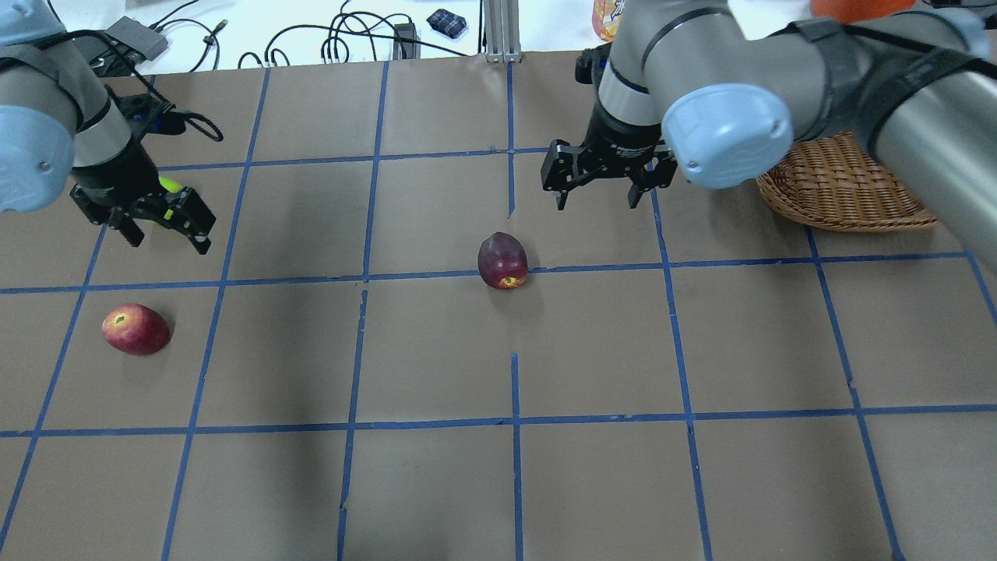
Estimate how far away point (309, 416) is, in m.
0.803
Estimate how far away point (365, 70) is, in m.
1.089
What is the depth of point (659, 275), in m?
0.868
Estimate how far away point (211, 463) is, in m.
0.781
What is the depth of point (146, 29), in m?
1.245
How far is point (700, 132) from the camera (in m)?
0.364
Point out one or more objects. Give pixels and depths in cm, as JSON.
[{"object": "aluminium frame post", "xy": [501, 17], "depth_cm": 97.3}]
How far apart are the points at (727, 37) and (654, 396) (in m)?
0.536
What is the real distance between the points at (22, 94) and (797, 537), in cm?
94.1
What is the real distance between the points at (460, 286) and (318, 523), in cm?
39.4
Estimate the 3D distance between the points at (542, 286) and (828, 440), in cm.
45.5
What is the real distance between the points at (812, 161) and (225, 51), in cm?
123.4
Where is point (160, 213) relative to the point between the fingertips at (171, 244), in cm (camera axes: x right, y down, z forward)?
2.8, -3.1, -6.9
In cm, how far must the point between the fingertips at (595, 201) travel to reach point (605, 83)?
19.8
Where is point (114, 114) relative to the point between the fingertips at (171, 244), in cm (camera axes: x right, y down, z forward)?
4.2, -11.9, -16.3
